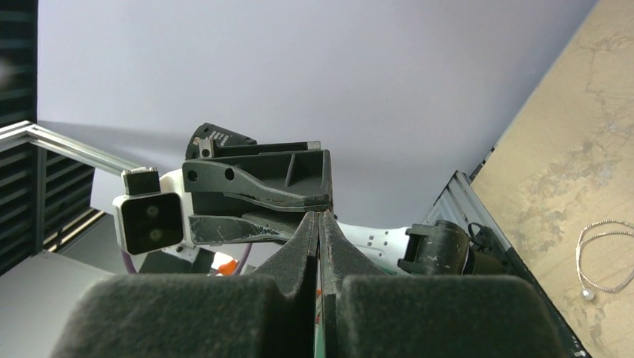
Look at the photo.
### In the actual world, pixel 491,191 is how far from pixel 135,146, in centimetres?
76.2 cm.

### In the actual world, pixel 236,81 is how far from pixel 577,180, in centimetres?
59.6 cm.

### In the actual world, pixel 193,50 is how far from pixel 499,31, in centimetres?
57.2 cm.

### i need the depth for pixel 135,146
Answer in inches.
30.1 in.

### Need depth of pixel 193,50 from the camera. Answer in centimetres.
64.8 cm.

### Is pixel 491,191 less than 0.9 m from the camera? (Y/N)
Y.

